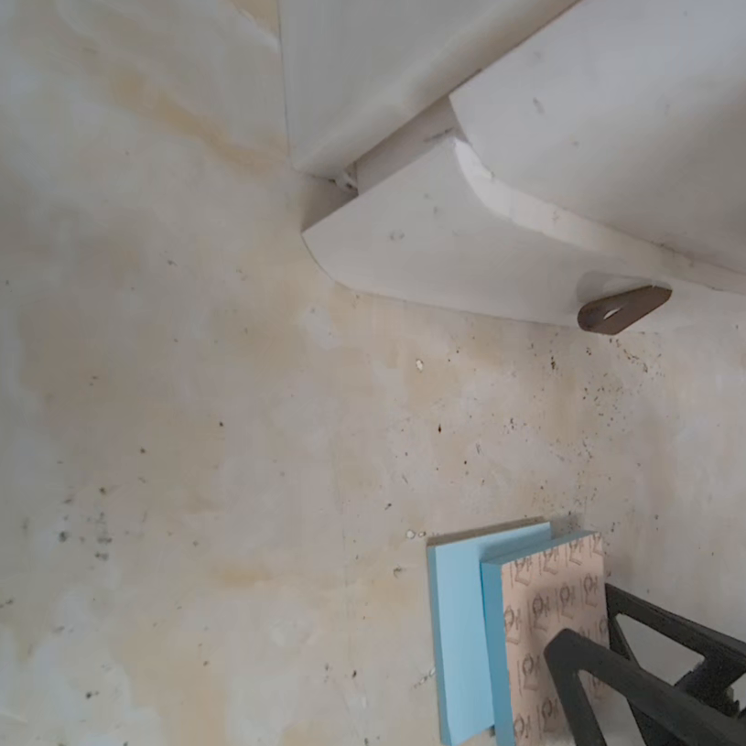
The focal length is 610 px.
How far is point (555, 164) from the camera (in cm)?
16.4
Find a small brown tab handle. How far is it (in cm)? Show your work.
Location: (611, 314)
Edges: (579, 323), (666, 300)
Size in pixels = √((666 − 579)² + (323 − 300)²) = 90 px
Real size ≈ 3.7 cm
Depth = focal length × real size ÷ size in pixels = 610 × 3.7 ÷ 90 = 25.1 cm
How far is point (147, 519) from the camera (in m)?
0.176
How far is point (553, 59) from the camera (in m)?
0.141
